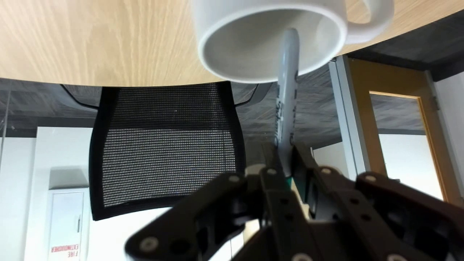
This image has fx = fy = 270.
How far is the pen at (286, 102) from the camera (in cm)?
16.2
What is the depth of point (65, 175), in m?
2.46
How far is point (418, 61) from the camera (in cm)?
217.9
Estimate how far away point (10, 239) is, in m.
2.25
